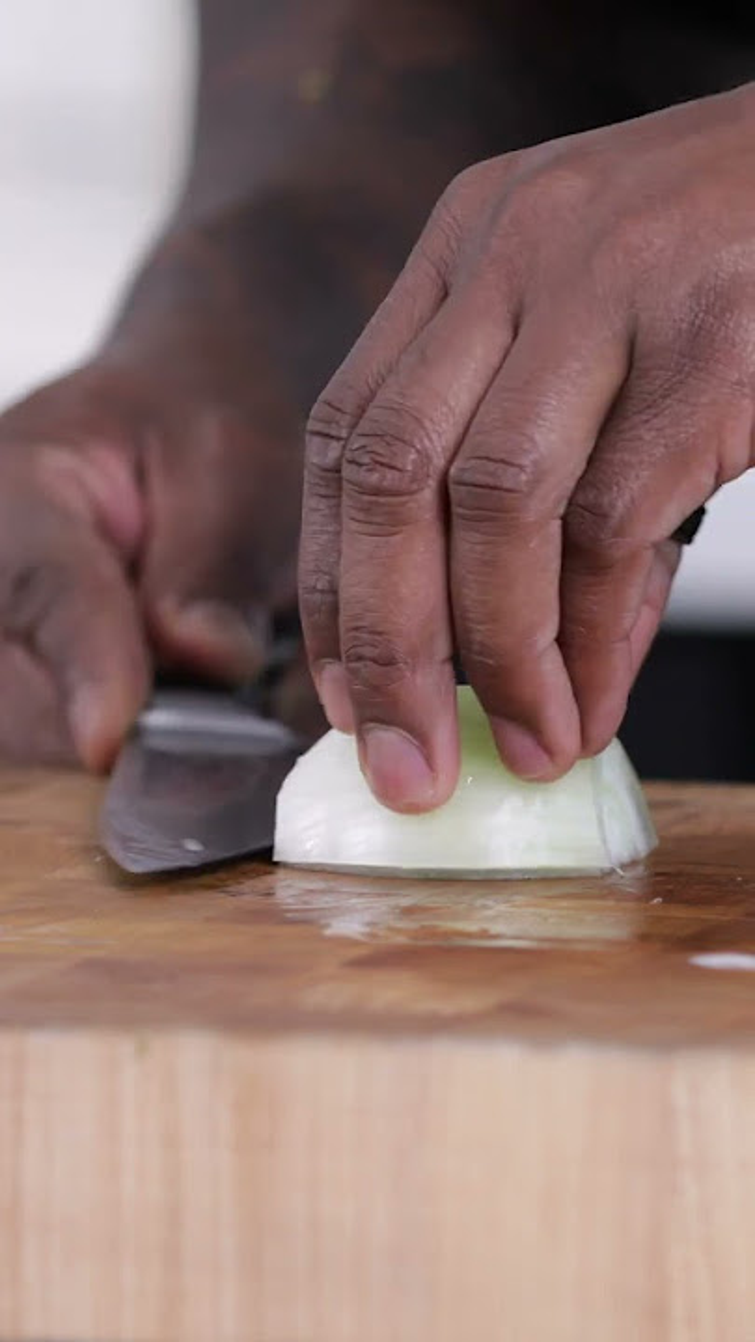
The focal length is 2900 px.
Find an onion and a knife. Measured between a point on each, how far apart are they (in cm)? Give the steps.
Onion: pixel (468, 819), depth: about 50.5 cm
Knife: pixel (198, 778), depth: about 57.6 cm
Gap across the image: about 5.2 cm
Depth gap = 57.6 - 50.5 = 7.1 cm
Straight-line distance = sqrt(gap across the image^2 + depth gap^2) = sqrt(5.2^2 + 7.1^2) = 8.8 cm
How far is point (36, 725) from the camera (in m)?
0.706
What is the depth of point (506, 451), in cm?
46.2
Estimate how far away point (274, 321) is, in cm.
77.9
